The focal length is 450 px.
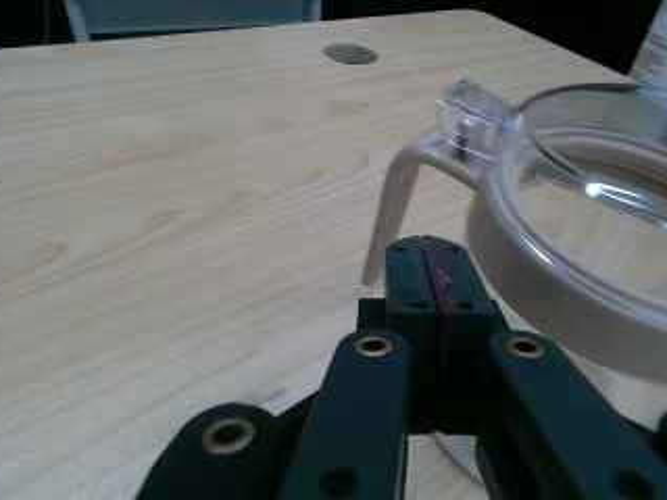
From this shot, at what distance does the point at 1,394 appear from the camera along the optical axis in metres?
0.16

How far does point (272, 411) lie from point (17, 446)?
7.7cm

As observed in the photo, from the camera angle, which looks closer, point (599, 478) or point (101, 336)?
point (599, 478)

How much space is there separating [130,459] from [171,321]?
53mm

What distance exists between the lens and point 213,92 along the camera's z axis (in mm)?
332

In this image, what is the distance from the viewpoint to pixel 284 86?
348 mm

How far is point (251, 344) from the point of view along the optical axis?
0.590 ft

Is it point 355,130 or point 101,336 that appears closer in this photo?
point 101,336

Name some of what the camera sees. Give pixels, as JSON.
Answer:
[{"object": "lid clasp", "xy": [394, 205]}]

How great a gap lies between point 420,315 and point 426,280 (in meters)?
0.01

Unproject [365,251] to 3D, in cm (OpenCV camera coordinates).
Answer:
(1.6, 0.1, 22.2)

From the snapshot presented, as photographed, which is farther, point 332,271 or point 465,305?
point 332,271

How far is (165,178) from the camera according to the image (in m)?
0.25

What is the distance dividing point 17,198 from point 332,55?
0.27 meters

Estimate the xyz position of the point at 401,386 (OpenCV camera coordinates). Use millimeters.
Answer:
(9, 19, 62)

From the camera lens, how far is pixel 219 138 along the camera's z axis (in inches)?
11.30

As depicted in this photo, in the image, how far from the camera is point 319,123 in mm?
310

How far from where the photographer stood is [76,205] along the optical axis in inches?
9.17
